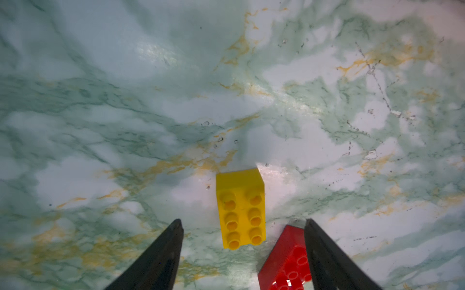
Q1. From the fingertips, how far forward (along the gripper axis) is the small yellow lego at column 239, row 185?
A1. 0.021 m

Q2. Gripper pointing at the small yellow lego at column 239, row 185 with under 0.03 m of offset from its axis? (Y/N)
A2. Y

